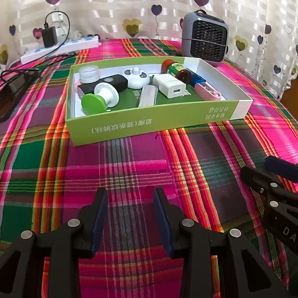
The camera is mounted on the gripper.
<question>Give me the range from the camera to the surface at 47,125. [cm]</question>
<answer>16.6</answer>
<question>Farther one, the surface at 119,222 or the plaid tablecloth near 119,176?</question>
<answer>plaid tablecloth near 119,176</answer>
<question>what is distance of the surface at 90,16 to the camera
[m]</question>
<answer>0.371</answer>
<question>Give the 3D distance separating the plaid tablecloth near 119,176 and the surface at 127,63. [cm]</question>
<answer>19.1</answer>
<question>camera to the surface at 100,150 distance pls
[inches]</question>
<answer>6.0</answer>
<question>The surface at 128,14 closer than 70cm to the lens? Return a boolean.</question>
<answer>true</answer>
